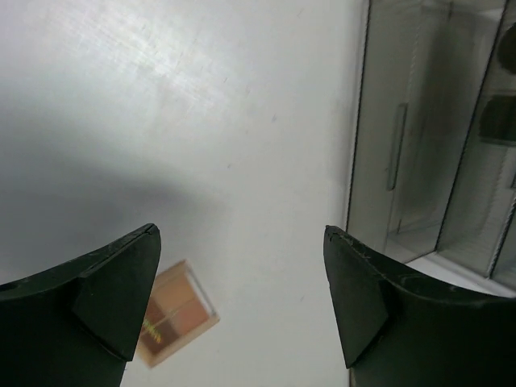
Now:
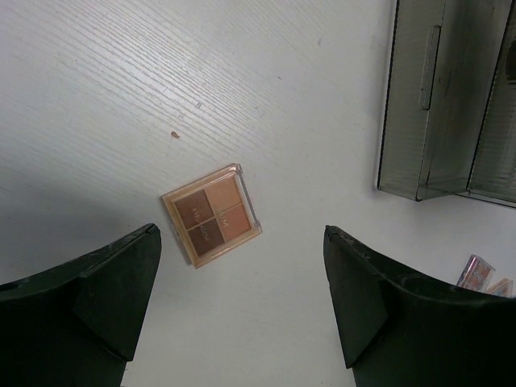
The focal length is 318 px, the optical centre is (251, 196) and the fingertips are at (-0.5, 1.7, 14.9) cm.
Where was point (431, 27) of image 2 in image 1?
[397, 107]
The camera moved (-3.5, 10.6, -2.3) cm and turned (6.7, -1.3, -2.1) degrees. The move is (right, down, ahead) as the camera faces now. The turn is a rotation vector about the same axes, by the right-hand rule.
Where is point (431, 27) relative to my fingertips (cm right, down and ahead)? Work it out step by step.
Match in image 1: (397, 107)
Lens distortion: small
With the camera's turn undone = (397, 107) rotated by (-6.7, 1.3, 2.1) degrees = (405, 151)
Disparity in y = 151 − 27 = 124 px
Pixels from centre = 151 − 196 = -45 px
Depth = (focal length × move down − pixels from centre × move ahead) / disparity = (318 × 10.6 − (-45) × (-2.3)) / 124 = (3370.8 − 103.5) / 124 = 3267.3 / 124 = 26.3 cm
Right of the camera ≈ 15.1 cm
Down from the camera ≈ -14.1 cm
Offset = (right, down, depth) − fingertips = (15.1, -14.1, 26.3) − (-0.5, 1.7, 14.9) = (15.6, -15.8, 11.4) cm
Between the fingers? no
